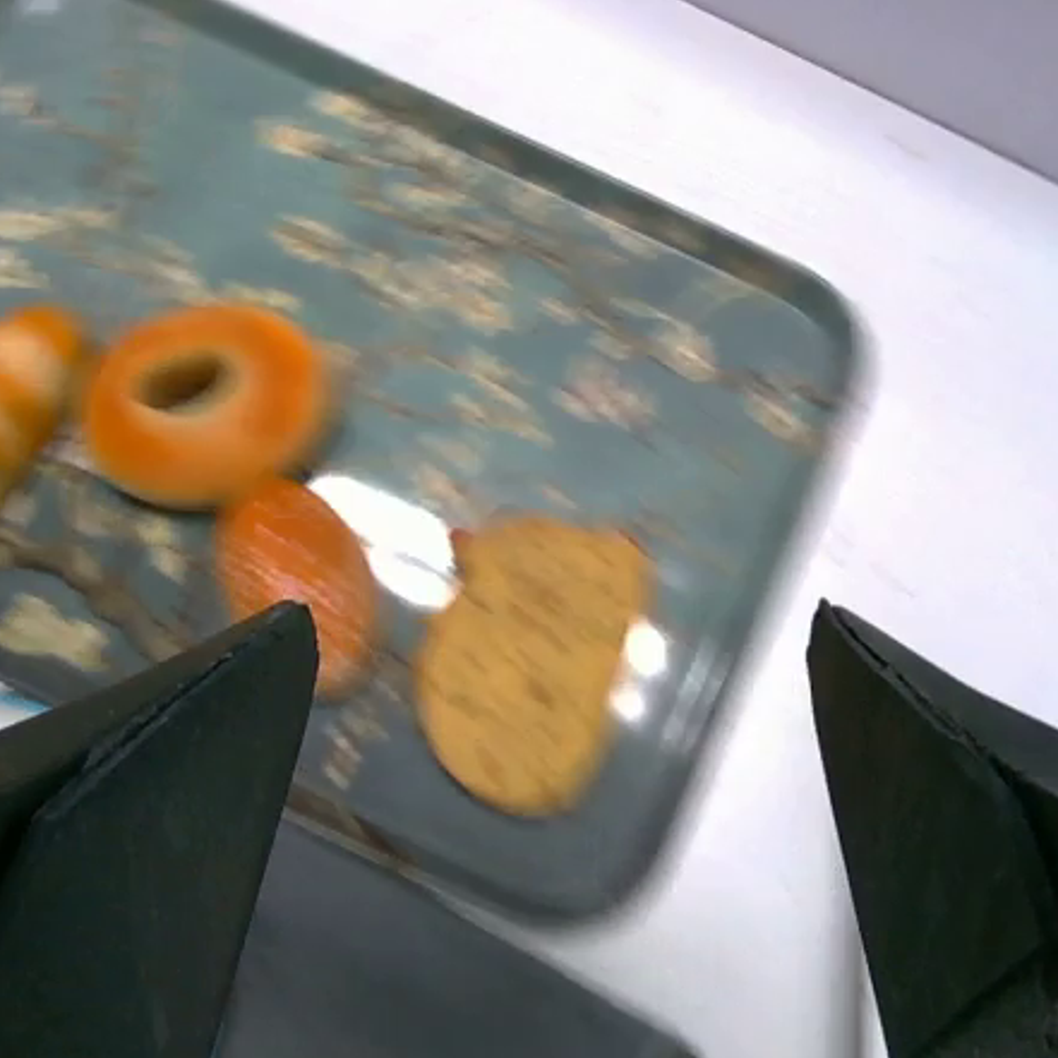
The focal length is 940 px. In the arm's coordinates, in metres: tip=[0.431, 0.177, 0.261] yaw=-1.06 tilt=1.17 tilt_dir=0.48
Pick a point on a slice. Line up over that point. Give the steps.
Slice: at (529, 660)
Spot straight below the gripper: (532, 722)
Gap right in the picture ≈ -0.002 m
Gap up in the picture ≈ 0.023 m
Picture right, in the arm's axes = (cos(yaw), sin(yaw)) = (cos(-1.06), sin(-1.06)) = (0.489, -0.872)
Picture up, in the arm's axes = (-sin(yaw), cos(yaw)) = (0.872, 0.489)
Move = gap right · picture right + gap up · picture up = -0.002 · (0.489, -0.872) + 0.023 · (0.872, 0.489) = (0.019, 0.013) m
Goal = tip + move = (0.431, 0.177) + (0.019, 0.013) = (0.450, 0.190) m
Length of the move = √(0.019² + 0.013²) = 0.023 m
Lined up before moving (within 0.02 m)? 0.023 ≥ 0.02, so no
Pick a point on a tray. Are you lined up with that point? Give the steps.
Tray: at (768, 389)
Spot straight below the gripper: (532, 722)
Gap right in the picture ≈ 0.103 m
Gap up in the picture ≈ 0.151 m
Picture right, in the arm's axes = (cos(yaw), sin(yaw)) = (cos(-1.06), sin(-1.06)) = (0.489, -0.872)
Picture up, in the arm's axes = (-sin(yaw), cos(yaw)) = (0.872, 0.489)
Move = gap right · picture right + gap up · picture up = 0.103 · (0.489, -0.872) + 0.151 · (0.872, 0.489) = (0.182, -0.016) m
Goal = tip + move = (0.431, 0.177) + (0.182, -0.016) = (0.613, 0.161) m
Length of the move = √(0.182² + (-0.016)²) = 0.183 m
Lined up (within 0.02 m)? 0.183 ≥ 0.02, so no
